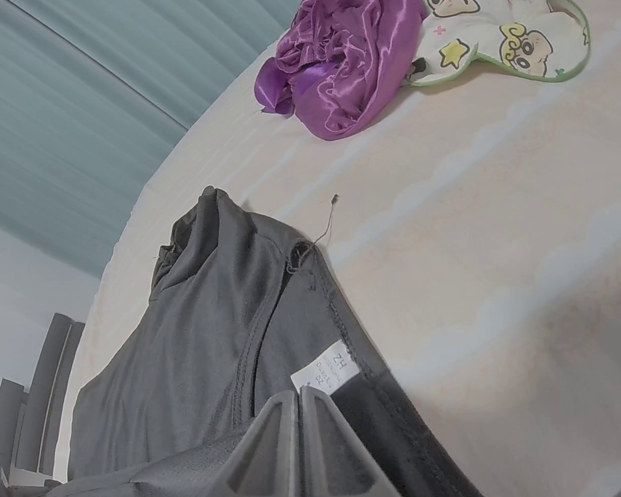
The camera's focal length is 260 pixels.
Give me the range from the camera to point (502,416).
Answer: Close to 7.0 cm.
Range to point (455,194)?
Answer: Depth: 12.6 cm.
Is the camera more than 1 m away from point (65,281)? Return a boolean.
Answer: true
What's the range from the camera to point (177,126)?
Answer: About 135.9 cm from the camera.
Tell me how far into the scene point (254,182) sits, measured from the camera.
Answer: Looks like 28.2 cm.
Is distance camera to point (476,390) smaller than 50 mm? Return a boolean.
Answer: false
